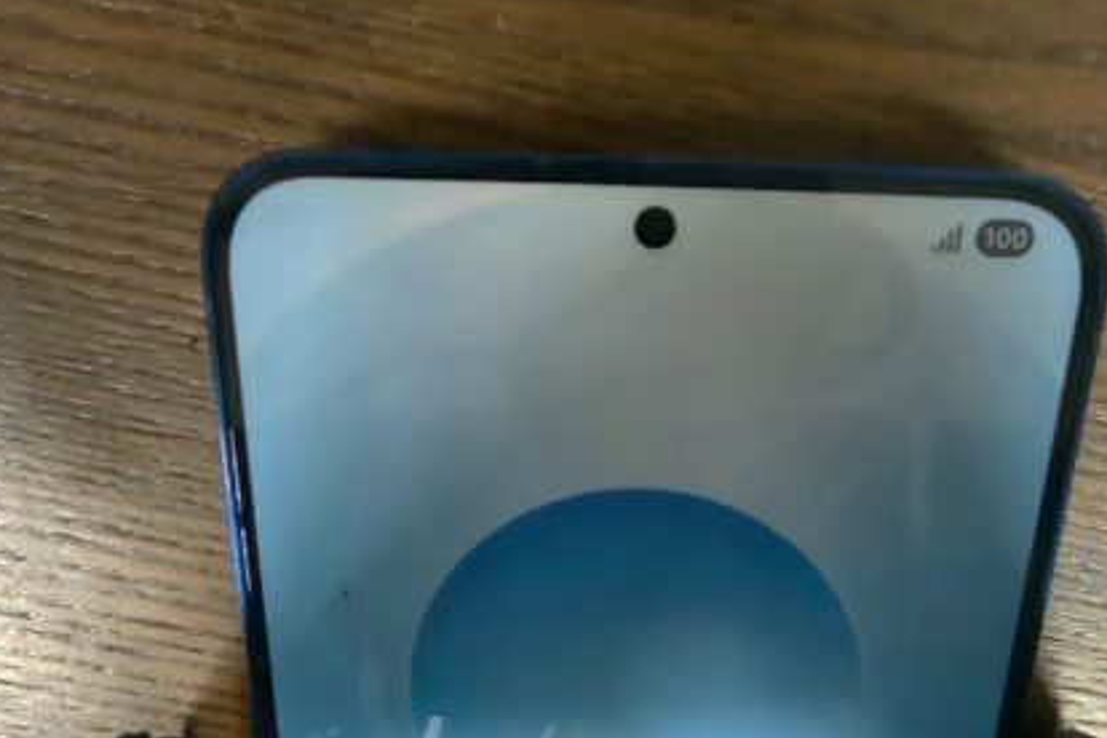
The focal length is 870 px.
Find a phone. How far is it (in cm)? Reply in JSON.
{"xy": [653, 405], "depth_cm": 7.6}
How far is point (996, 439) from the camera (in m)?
0.08
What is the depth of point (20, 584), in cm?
9.2
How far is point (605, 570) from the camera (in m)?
0.08
